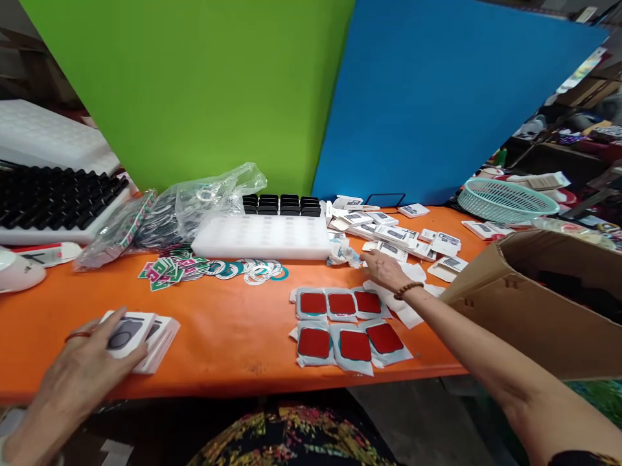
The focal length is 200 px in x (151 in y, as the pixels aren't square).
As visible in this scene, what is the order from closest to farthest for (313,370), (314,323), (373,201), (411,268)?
(313,370) → (314,323) → (411,268) → (373,201)

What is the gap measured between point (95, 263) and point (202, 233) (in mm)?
252

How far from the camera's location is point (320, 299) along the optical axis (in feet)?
1.48

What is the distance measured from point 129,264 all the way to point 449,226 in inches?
40.29

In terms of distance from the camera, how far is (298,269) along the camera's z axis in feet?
1.73

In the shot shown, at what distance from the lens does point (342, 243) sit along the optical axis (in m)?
0.57

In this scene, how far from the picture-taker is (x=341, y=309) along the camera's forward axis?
1.441 feet

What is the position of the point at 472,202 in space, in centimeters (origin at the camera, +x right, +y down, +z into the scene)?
(67.1, -17.2, 91.8)

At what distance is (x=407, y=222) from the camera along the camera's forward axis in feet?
2.64

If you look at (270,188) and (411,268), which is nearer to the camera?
(411,268)

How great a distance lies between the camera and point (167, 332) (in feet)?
1.10

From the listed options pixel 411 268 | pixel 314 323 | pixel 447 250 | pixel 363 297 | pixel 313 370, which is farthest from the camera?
pixel 447 250

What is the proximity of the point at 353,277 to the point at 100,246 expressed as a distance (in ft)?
2.01

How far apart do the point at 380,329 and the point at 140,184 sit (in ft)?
2.77

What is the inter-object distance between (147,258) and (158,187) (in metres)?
0.32

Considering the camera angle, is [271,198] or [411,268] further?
[271,198]

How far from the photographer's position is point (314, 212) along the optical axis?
0.62 metres

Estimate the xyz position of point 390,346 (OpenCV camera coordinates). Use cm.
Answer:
(14.5, 27.8, 39.4)

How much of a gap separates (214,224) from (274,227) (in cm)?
16.3

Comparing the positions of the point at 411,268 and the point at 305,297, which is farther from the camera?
the point at 411,268

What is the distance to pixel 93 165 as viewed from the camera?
0.68 metres

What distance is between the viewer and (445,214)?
882 mm

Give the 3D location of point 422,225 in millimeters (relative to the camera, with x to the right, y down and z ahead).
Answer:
(407, -36, 791)
